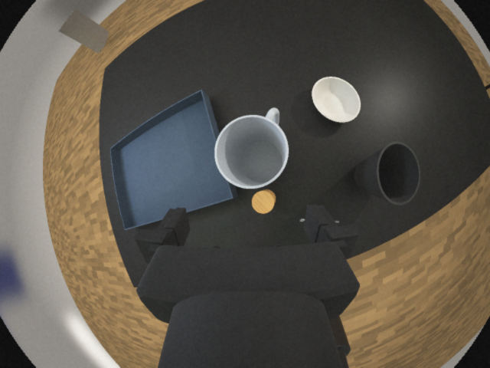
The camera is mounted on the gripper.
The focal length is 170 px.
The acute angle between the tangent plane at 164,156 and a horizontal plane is 0 deg.
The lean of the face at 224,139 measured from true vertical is 3 deg.
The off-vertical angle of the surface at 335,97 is 88 deg.
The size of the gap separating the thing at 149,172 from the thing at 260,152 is 2 centimeters.
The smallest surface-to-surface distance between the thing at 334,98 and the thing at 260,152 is 7 centimeters.
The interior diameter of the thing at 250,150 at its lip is 8 centimeters.
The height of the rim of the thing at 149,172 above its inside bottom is 3 centimeters.
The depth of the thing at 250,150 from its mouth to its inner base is 10 centimeters.
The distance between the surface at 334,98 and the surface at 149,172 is 40 centimeters.
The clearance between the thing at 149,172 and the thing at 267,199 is 3 centimeters.
